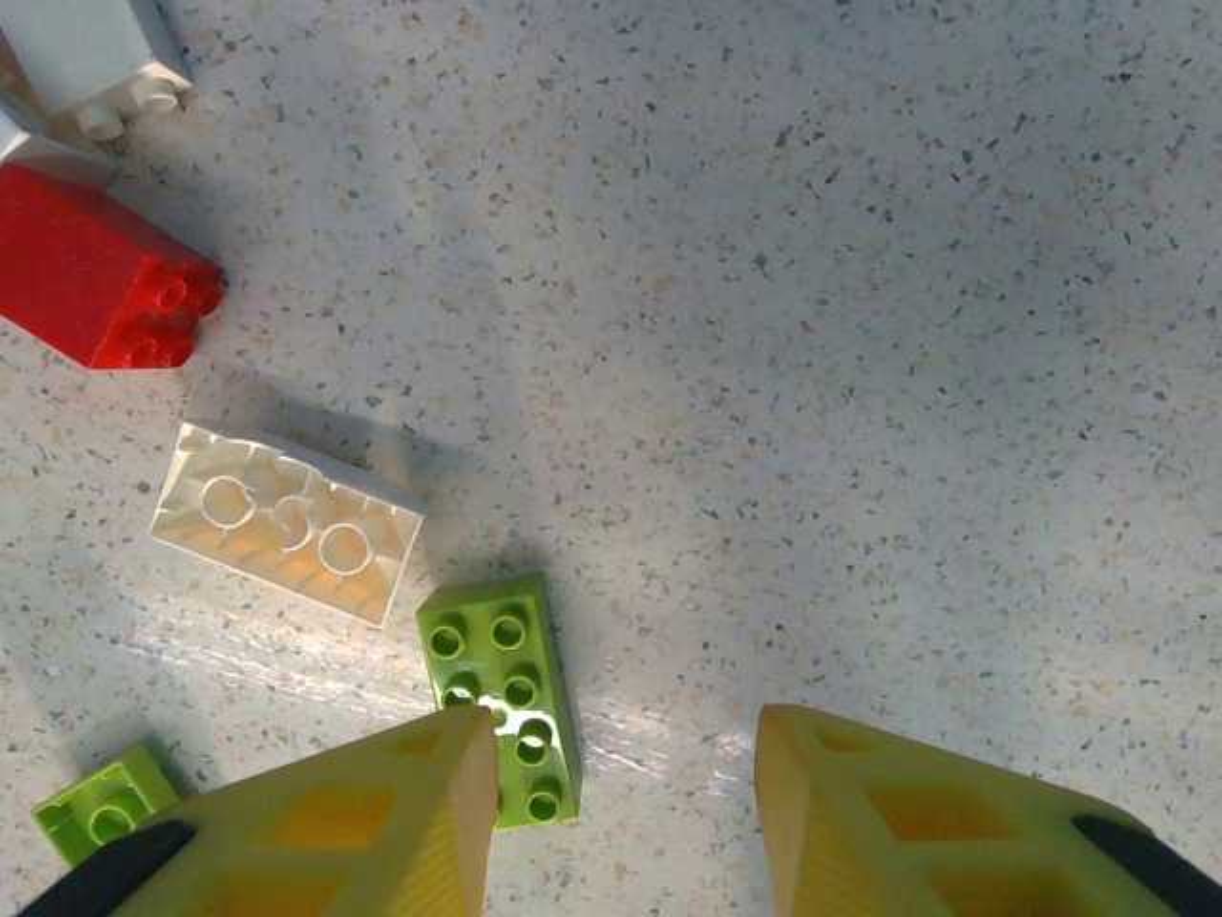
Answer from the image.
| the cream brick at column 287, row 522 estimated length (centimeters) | 6.4 |
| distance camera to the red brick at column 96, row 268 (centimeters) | 16.9 |
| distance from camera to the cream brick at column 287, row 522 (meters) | 0.187 |
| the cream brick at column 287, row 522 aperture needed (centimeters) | 3.4 |
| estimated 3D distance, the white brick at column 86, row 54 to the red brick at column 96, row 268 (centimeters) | 5.5 |
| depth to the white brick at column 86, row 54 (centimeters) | 17.8 |
